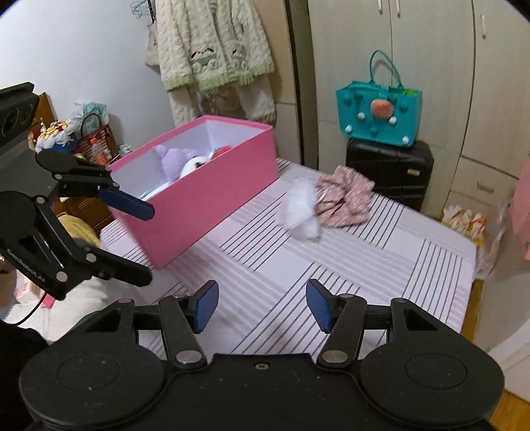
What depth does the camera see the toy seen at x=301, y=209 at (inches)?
12.9
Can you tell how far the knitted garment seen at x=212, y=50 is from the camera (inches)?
33.3
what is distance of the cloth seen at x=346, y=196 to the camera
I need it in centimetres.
36.7
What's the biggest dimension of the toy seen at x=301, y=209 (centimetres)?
8.7
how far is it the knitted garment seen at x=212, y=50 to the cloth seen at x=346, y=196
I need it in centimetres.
93.4
